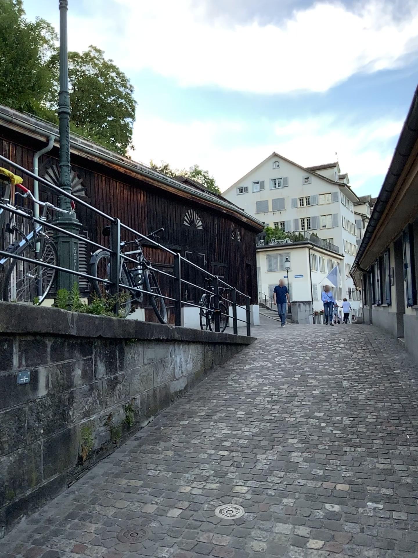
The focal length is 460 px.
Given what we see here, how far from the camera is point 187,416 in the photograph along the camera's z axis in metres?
4.83

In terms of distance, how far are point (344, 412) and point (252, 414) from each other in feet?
3.05

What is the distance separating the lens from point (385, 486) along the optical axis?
3.12 m

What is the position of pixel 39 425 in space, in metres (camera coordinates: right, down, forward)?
(-1.10, 0.99, 3.04)

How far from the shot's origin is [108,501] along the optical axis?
303 cm

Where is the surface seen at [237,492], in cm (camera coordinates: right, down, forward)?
(20, 146, 310)

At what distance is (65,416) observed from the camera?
132 inches

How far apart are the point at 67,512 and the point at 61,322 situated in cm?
119

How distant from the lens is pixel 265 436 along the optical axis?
4.14 meters

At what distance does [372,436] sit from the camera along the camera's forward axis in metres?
4.03

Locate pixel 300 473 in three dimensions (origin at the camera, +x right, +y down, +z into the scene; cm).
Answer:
(67, 144, 336)

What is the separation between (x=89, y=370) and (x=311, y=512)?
193cm

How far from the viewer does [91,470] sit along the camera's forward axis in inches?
138

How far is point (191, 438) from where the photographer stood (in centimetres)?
416

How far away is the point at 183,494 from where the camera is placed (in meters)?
3.09
